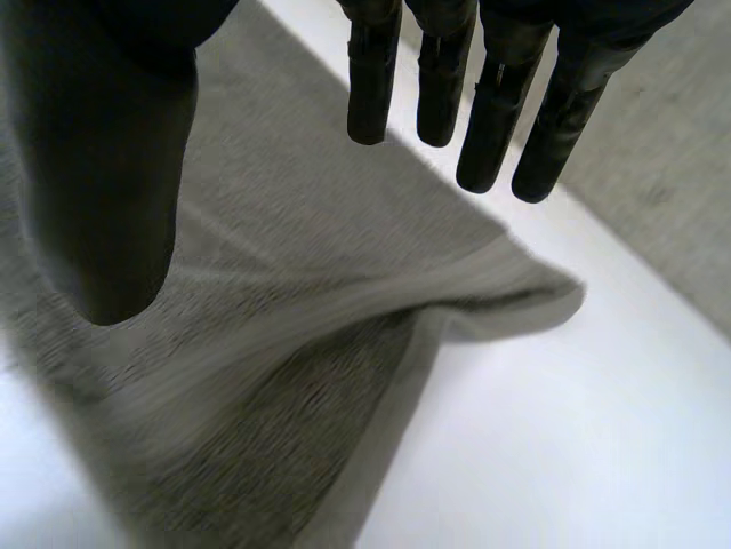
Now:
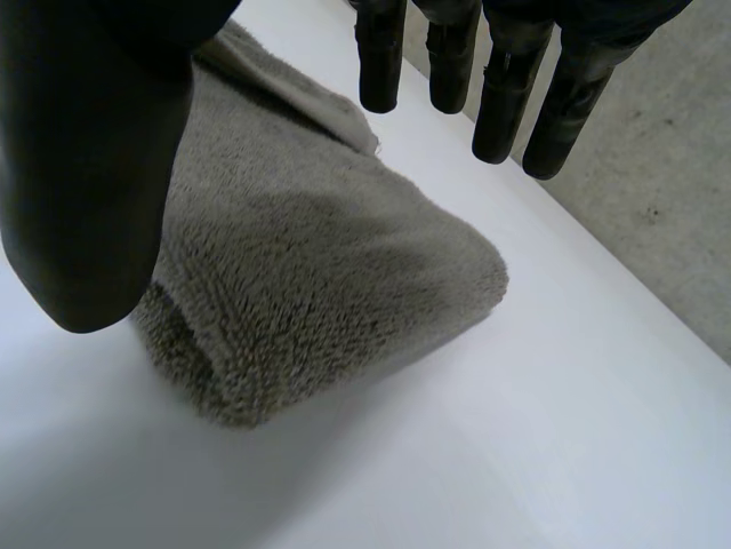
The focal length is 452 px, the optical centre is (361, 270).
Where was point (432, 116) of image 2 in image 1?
hidden
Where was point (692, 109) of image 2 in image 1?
[697, 83]
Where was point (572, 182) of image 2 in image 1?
[575, 164]
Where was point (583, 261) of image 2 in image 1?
[576, 247]
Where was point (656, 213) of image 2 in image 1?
[660, 193]
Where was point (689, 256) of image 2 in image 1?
[695, 238]
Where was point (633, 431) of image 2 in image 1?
[591, 421]
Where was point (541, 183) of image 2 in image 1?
hidden
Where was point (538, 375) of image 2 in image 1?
[490, 369]
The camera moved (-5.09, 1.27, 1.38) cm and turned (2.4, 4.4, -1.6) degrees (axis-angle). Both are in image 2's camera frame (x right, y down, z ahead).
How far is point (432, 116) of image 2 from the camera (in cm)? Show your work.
Same point in image 1: hidden, so can't triangulate
Depth ≈ 60.8 cm
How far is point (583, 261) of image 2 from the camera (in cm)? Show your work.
Same point in image 1: (576, 247)
Lens distortion: small
Corrected for the turn = (576, 247) rotated by (-2.4, -4.4, 1.6) degrees = (535, 272)
Disparity in x = 535 - 583 = -48 px
Pixels from centre = 535 - 361 = 174 px
Depth = (focal length × move right - pixels from centre × move ahead) / disparity = (452 × (-5.09) - 174 × 1.38) / (-48) = (-2300.68 - 240.12) / (-48) = -2540.8 / (-48) = 52.9 cm
